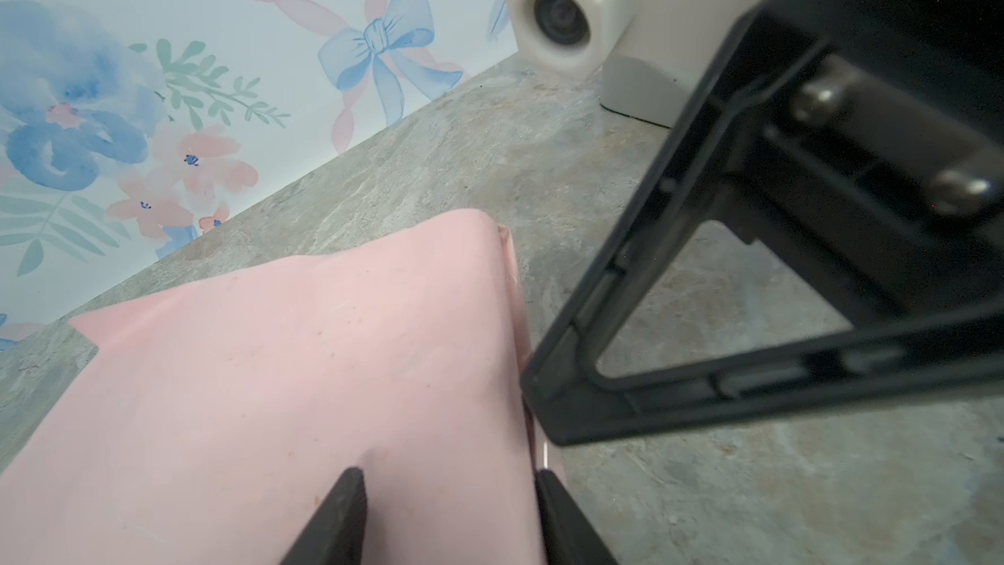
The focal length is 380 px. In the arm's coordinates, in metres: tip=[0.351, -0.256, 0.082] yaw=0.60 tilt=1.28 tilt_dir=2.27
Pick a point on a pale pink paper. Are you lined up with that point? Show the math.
Pale pink paper: pixel (275, 374)
Where the gripper would land, going straight down: (449, 491)
Offset right in the picture ≈ -0.061 m
Offset up in the picture ≈ 0.040 m
Picture right, in the arm's axes = (cos(yaw), sin(yaw)) = (cos(0.60), sin(0.60)) = (0.825, 0.565)
Picture up, in the arm's axes = (-sin(yaw), cos(yaw)) = (-0.565, 0.825)
Move = offset right × picture right + offset up × picture up = -0.061 × (0.825, 0.565) + 0.040 × (-0.565, 0.825) = (-0.073, -0.001) m
Goal = tip + move = (0.351, -0.256) + (-0.073, -0.001) = (0.278, -0.257) m
Distance to move = √((-0.073)² + (-0.001)²) = 0.073 m
Lined up (within 0.02 m)? 0.073 ≥ 0.02, so no
